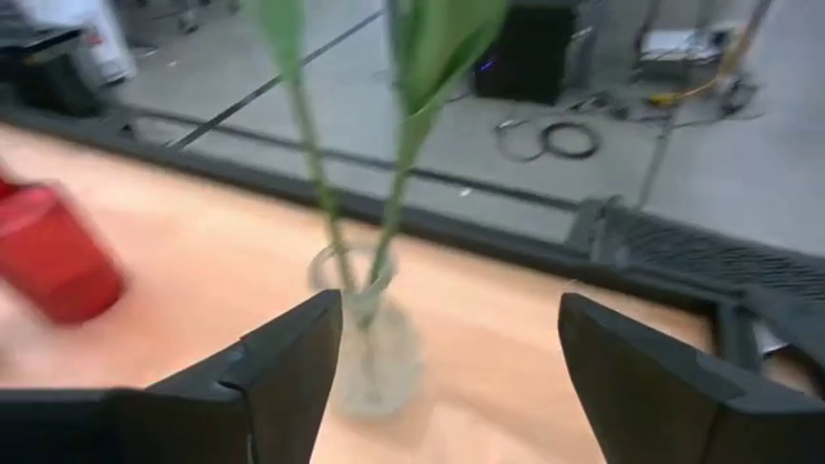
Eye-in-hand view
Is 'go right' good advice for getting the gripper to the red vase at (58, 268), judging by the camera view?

no

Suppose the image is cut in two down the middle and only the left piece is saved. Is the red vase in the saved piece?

yes

